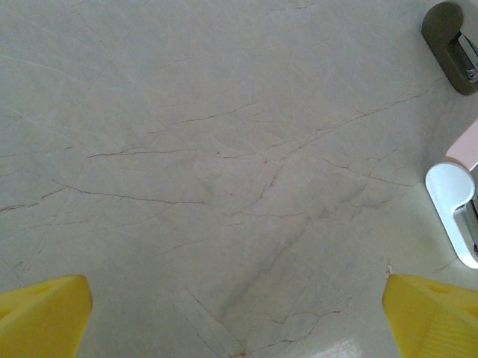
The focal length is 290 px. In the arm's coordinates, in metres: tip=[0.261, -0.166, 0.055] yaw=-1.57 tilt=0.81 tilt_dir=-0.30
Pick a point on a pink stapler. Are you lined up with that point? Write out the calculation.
Pink stapler: pixel (449, 180)
Spot straight below the gripper: (210, 286)
Offset right in the picture ≈ 0.132 m
Offset up in the picture ≈ 0.053 m
Picture right, in the arm's axes = (cos(yaw), sin(yaw)) = (cos(-1.57), sin(-1.57)) = (0.001, -1.000)
Picture up, in the arm's axes = (-sin(yaw), cos(yaw)) = (1.000, 0.001)
Move = offset right * picture right + offset up * picture up = 0.132 * (0.001, -1.000) + 0.053 * (1.000, 0.001) = (0.053, -0.132) m
Target = tip + move = (0.261, -0.166) + (0.053, -0.132) = (0.314, -0.298) m
Length of the move = sqrt(0.053^2 + (-0.132)^2) = 0.142 m
Lined up (within 0.02 m)? 0.142 >= 0.02, so no
